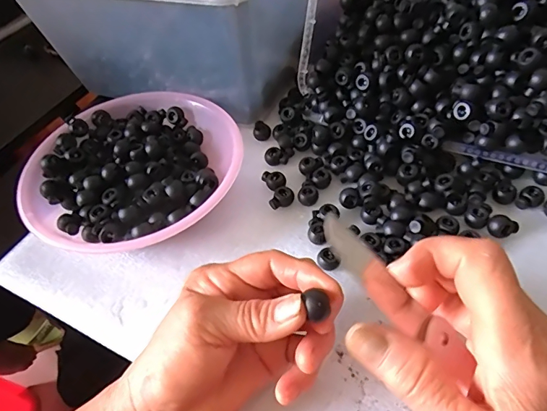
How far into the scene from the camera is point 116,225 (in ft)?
1.136

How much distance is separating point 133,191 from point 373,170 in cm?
21.0

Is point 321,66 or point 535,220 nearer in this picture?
point 535,220

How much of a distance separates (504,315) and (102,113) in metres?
0.392

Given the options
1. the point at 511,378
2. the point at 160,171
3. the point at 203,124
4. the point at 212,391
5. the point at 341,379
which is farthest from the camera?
the point at 203,124

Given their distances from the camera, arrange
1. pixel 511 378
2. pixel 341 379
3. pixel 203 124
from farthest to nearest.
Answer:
1. pixel 203 124
2. pixel 341 379
3. pixel 511 378

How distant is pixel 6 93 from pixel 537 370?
689 millimetres

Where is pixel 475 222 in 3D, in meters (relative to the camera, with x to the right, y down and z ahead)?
(0.160, 0.013, 0.335)

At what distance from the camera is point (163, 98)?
431 millimetres

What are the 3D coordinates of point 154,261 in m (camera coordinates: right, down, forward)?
(-0.097, 0.046, 0.348)

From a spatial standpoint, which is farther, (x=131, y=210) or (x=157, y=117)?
(x=157, y=117)

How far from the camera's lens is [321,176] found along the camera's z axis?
378 mm

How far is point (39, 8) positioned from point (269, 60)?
236mm

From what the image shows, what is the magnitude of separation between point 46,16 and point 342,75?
305mm

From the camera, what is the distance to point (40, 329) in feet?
3.559

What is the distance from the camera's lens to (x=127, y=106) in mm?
431

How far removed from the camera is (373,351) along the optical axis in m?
0.185

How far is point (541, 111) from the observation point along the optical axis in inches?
12.85

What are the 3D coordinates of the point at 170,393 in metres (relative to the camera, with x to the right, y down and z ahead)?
(-0.056, 0.101, 0.229)

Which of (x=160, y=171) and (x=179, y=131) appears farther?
(x=179, y=131)

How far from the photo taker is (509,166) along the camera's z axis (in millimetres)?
355

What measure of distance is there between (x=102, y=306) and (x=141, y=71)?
9.50 inches

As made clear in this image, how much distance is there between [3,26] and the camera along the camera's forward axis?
2.051 feet
